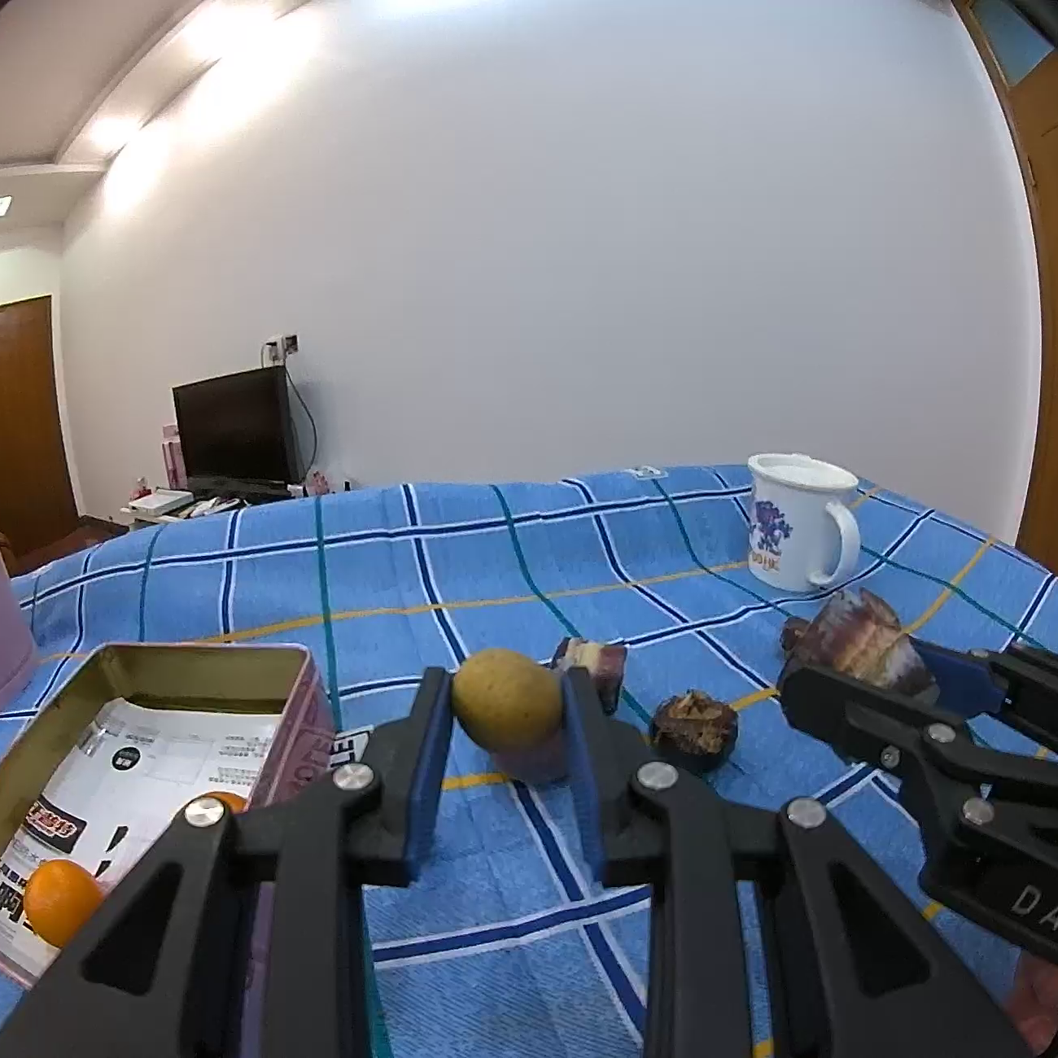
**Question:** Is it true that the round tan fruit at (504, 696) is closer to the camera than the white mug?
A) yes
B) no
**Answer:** A

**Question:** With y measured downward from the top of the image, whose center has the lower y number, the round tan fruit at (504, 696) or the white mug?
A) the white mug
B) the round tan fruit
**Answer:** A

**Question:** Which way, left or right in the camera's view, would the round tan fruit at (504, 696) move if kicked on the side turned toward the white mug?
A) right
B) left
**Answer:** B

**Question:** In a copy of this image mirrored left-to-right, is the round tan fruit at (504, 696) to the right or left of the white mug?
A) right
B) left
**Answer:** A

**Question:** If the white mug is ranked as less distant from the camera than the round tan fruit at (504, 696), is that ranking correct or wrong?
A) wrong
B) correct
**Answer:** A

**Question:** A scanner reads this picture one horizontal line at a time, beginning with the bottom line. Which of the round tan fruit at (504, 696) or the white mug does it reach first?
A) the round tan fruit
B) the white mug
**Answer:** A

